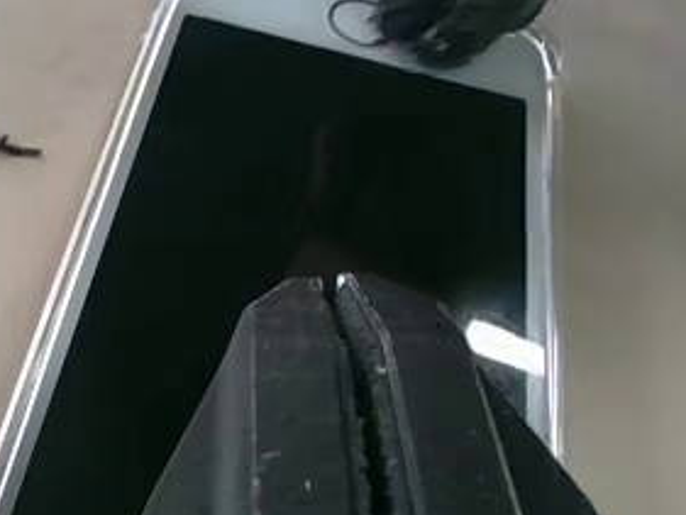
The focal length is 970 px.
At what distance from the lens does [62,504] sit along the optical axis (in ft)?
0.314

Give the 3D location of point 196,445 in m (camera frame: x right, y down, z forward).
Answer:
(-0.011, 0.015, 0.074)

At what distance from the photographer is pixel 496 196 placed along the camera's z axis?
5.20 inches

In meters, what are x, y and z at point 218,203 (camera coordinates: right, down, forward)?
(-0.016, -0.007, 0.122)

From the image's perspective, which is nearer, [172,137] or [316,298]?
[316,298]

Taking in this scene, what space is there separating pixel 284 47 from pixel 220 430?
0.080 metres

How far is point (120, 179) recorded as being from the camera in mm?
121

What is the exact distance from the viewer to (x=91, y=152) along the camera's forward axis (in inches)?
4.83

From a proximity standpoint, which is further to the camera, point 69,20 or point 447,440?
point 69,20

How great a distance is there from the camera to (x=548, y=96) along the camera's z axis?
14.5 cm

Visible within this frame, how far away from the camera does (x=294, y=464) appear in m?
0.065

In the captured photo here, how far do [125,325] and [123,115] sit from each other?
0.032m

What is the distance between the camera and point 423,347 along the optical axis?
7.7 centimetres

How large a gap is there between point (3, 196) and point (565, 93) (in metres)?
0.082

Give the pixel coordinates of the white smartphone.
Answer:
(269, 211)

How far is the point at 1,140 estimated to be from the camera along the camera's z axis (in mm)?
120

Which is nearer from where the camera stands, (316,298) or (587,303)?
(316,298)
